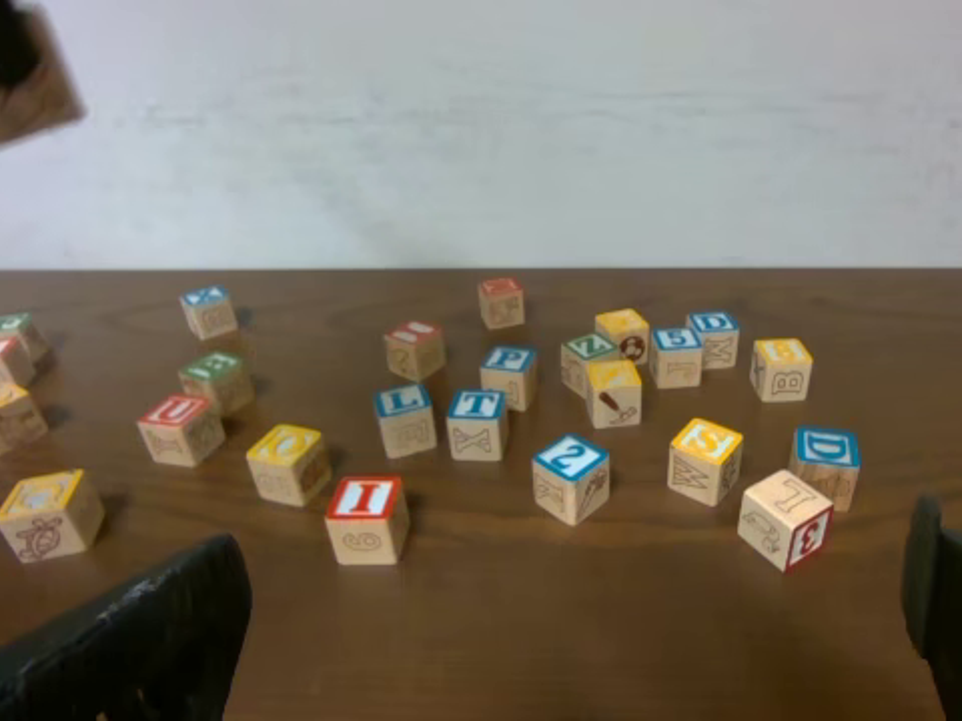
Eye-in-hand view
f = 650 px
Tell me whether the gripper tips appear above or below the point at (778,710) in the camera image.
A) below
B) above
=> B)
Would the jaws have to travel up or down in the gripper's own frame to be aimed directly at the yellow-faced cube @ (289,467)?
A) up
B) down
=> B)
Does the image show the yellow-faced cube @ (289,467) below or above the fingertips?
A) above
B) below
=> A)
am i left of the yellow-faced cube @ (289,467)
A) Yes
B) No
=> B)
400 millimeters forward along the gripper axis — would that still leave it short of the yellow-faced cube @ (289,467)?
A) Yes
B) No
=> B)
